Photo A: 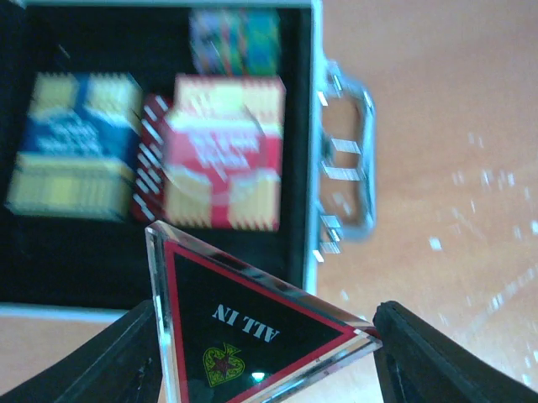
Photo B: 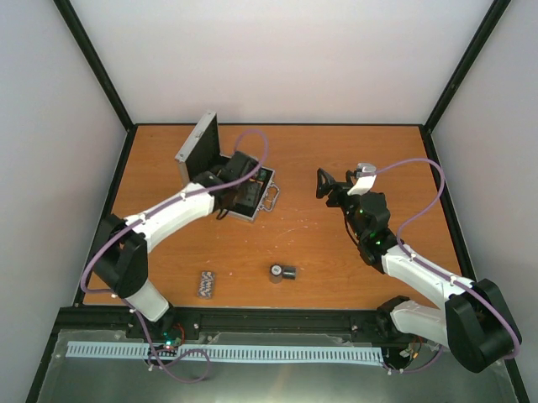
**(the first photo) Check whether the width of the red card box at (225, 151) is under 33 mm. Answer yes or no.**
no

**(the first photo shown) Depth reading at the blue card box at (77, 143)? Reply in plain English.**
The depth at the blue card box at (77, 143) is 202 mm.

